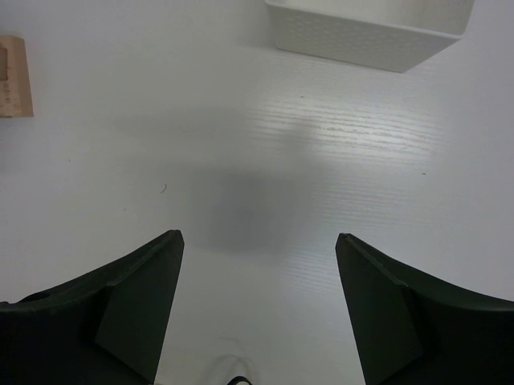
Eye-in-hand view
(1) Which way is the white perforated tray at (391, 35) from the fingertips, left or right, and how far?
Solution: 85 millimeters right.
(2) What's the range from the camera to the white perforated tray?
Solution: Around 196 millimeters.
